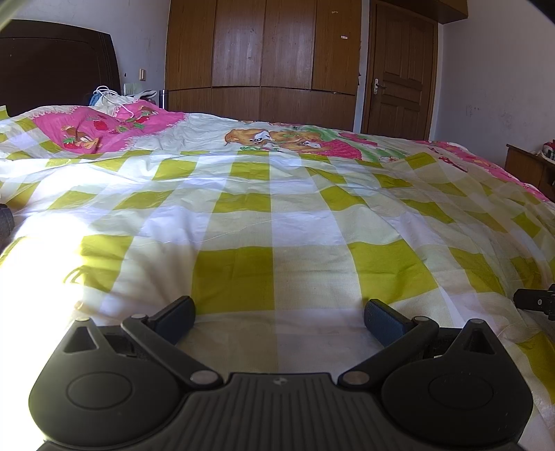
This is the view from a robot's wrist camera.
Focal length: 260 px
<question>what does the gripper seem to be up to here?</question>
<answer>it looks like it's working over a bed, maybe to straighten or fold the covers.</answer>
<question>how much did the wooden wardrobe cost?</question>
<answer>can't tell from the photo</answer>
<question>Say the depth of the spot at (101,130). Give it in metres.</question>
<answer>0.54</answer>
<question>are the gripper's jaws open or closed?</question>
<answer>open</answer>
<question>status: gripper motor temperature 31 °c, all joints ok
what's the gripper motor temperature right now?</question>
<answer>the gripper motor is at 31 °c.</answer>
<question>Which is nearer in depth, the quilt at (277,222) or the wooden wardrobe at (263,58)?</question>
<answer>quilt</answer>
